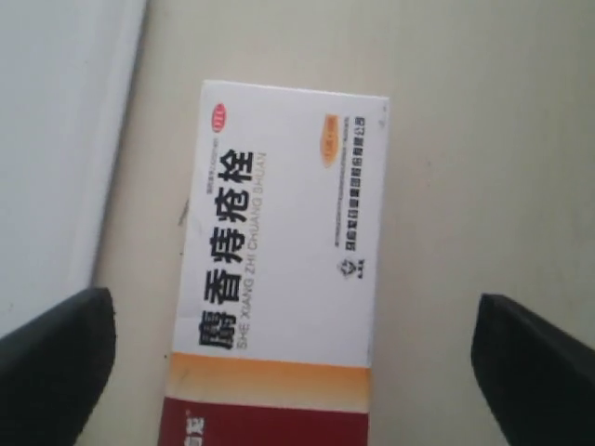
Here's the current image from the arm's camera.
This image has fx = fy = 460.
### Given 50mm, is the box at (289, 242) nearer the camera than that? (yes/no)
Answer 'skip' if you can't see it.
No

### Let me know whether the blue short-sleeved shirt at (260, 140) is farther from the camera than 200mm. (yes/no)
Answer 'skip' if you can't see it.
skip

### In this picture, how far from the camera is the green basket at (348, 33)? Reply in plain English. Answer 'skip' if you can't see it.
skip

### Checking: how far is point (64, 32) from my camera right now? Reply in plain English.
The z-distance from the camera to point (64, 32) is 172mm.

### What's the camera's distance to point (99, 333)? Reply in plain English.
Seen from the camera, point (99, 333) lies at a depth of 110mm.

